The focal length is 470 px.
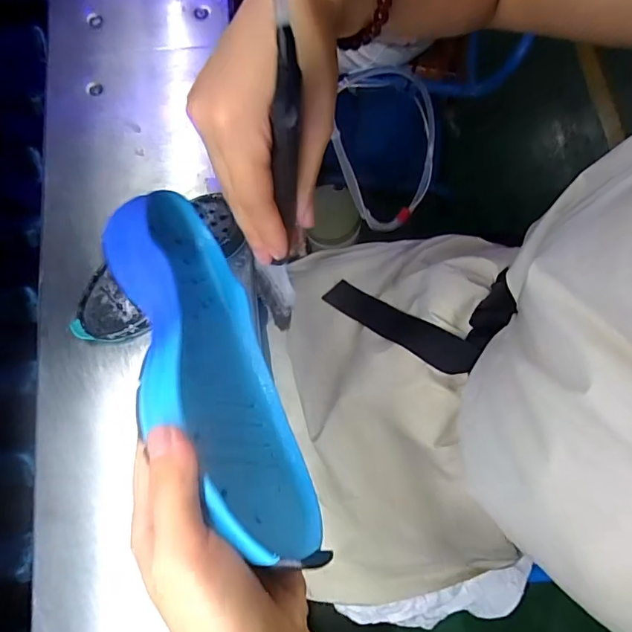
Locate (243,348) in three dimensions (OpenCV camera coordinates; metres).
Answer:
(-0.046, 0.021, 0.302)

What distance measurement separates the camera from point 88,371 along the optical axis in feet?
1.658

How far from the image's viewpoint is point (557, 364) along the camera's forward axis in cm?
22.9

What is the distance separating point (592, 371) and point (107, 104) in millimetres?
600

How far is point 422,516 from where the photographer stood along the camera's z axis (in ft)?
1.319

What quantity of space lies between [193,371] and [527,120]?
1571 millimetres

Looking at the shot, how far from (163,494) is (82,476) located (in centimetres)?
35.9

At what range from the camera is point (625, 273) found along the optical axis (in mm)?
195

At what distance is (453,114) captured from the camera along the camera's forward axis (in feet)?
4.729

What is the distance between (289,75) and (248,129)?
0.088 feet

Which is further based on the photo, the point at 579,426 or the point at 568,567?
the point at 568,567

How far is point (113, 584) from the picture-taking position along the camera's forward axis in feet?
1.474

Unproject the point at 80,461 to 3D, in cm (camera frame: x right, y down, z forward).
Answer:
(-24.0, 14.9, 48.3)

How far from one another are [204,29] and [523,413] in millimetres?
625

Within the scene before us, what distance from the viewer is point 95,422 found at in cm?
49.6

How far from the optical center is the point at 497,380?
30.3 centimetres

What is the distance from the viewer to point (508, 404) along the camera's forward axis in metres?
0.277

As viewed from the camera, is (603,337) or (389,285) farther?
(389,285)

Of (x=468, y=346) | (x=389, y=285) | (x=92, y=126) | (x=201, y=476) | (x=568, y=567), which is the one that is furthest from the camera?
(x=92, y=126)

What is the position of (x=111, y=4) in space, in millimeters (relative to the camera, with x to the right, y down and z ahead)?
(-269, -410, 622)

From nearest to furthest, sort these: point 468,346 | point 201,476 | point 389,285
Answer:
point 201,476
point 468,346
point 389,285

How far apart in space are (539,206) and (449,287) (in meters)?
1.386

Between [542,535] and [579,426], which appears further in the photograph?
[542,535]
